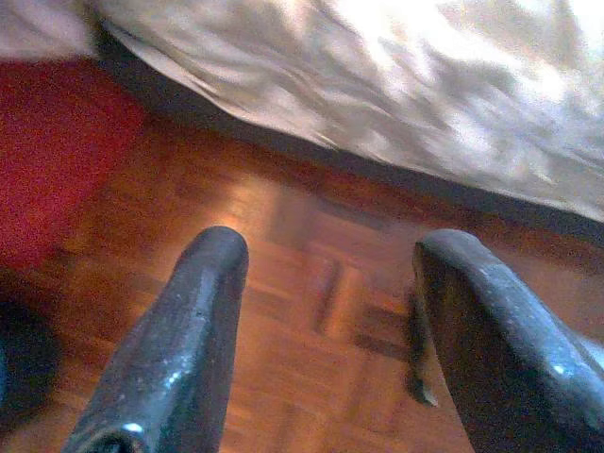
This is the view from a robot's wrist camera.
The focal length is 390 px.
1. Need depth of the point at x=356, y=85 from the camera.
Depth: 35.3 centimetres.
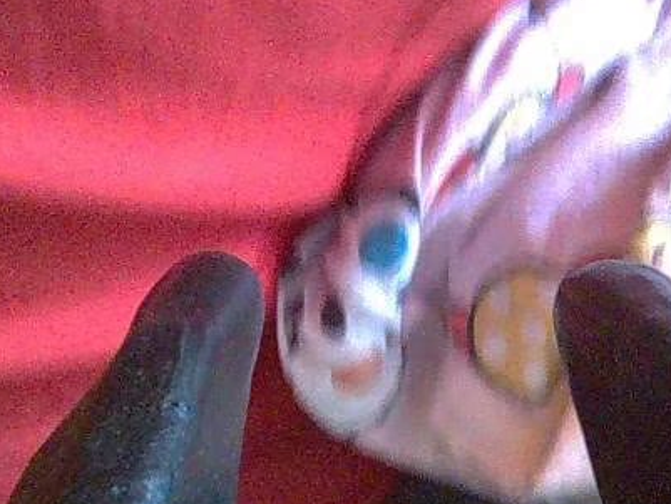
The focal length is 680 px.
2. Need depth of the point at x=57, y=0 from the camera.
Depth: 10.6 centimetres.
